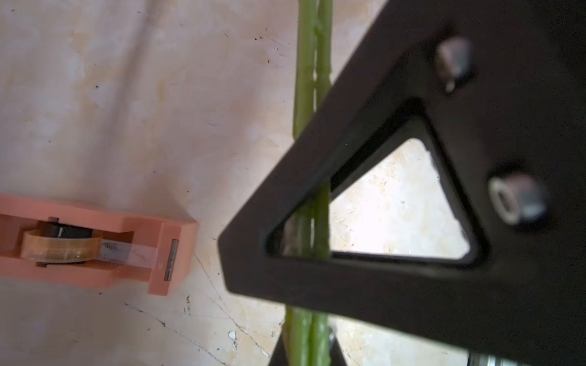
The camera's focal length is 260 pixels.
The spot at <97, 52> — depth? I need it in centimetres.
22.9 cm
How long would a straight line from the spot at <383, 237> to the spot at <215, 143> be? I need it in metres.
0.183 m
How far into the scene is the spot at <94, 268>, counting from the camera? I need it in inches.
6.5 in
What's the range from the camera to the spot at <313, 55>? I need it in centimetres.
7.2 cm
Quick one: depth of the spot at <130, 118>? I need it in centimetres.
22.8 cm
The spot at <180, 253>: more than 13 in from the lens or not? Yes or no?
no
